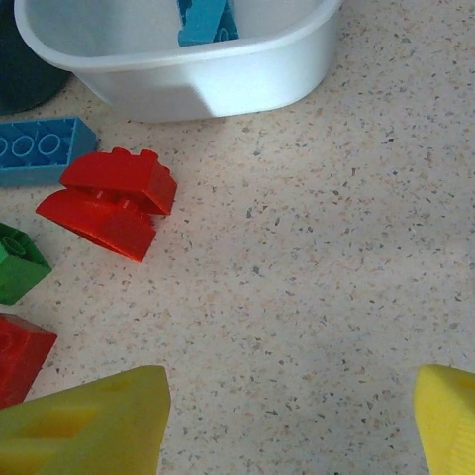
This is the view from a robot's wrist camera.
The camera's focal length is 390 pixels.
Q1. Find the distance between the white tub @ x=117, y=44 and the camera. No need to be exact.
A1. About 10 in

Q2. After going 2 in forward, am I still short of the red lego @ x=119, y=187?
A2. Yes

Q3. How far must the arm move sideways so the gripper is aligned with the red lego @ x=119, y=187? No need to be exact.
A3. 3 in left

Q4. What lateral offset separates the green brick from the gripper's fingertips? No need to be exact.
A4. 5 in left

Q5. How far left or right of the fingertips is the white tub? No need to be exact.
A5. 4 in left

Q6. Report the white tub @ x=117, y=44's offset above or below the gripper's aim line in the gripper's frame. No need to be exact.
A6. 3 in up

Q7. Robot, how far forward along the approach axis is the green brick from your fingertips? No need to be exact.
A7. About 4 in

